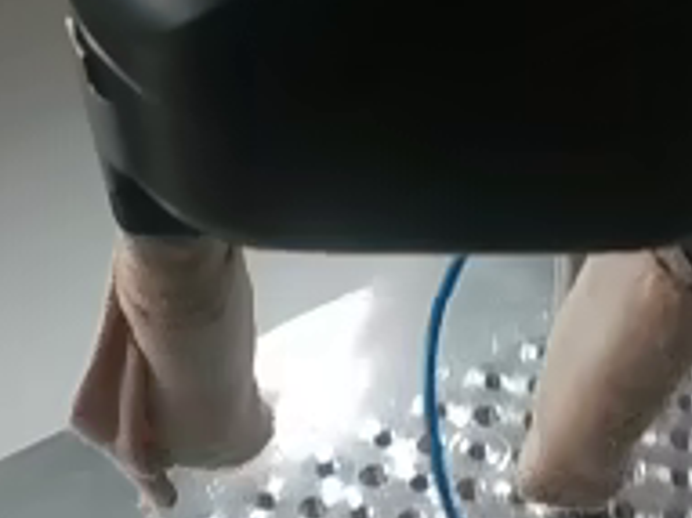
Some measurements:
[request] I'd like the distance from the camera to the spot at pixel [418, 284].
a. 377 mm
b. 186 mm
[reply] a. 377 mm
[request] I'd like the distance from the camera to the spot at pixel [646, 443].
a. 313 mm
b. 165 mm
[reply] a. 313 mm
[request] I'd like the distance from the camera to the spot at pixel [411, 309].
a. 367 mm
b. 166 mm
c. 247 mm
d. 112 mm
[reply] a. 367 mm
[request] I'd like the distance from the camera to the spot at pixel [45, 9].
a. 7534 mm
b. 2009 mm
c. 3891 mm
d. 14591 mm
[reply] b. 2009 mm
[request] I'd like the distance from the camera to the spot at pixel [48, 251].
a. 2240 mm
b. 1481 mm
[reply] b. 1481 mm
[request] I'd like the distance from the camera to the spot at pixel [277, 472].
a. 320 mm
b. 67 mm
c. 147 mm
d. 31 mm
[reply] a. 320 mm
